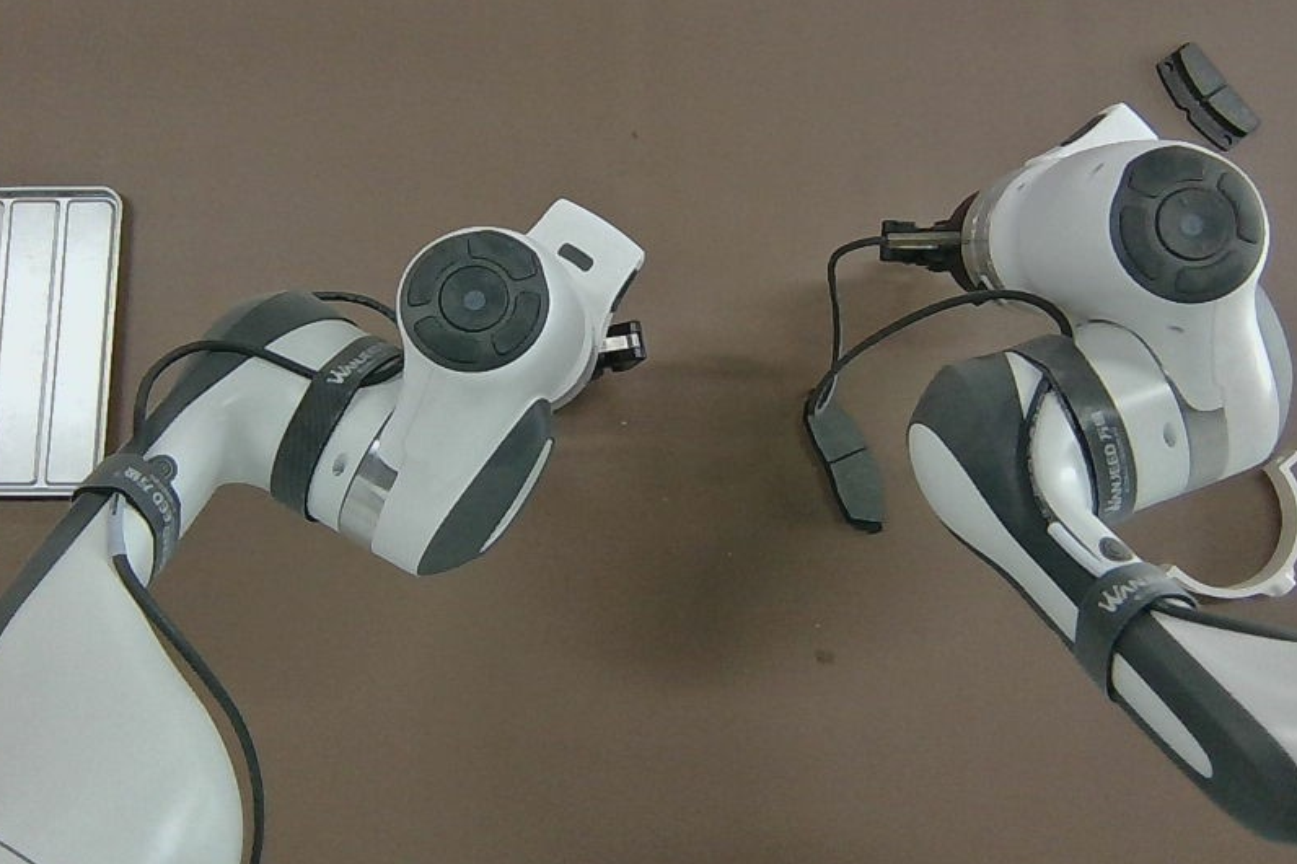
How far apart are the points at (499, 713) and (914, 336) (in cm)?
43.5
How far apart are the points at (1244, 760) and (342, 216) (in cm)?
71.0
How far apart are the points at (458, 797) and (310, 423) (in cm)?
41.3
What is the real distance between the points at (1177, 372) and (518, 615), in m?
0.511
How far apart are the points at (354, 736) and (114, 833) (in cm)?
48.0
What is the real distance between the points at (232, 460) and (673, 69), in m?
0.509
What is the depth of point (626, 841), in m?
0.825
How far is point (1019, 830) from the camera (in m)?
0.833
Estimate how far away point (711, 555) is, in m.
0.858
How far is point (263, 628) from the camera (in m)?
0.849
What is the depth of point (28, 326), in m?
0.868
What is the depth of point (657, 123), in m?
0.902
